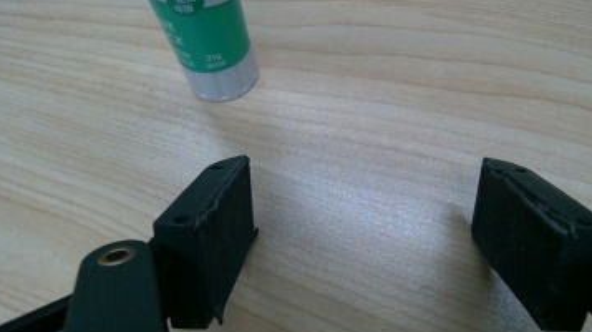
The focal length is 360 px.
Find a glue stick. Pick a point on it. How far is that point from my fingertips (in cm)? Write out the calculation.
Where the fingertips would meet: at (362, 191), depth ≈ 11.2 cm
Glue stick: at (201, 35), depth ≈ 10.3 cm
Forward = object depth - fingertip depth = 10.3 - 11.2 = -0.9 cm
Right of the fingertips ≈ -4.7 cm
Down from the fingertips ≈ -4.5 cm
Straight-line distance = √(forward² + right² + down²) = √((-0.9)² + (-4.7)² + (-4.5)²) = 6.6 cm
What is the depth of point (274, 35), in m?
0.144
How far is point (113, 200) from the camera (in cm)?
11.0
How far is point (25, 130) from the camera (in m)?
0.122
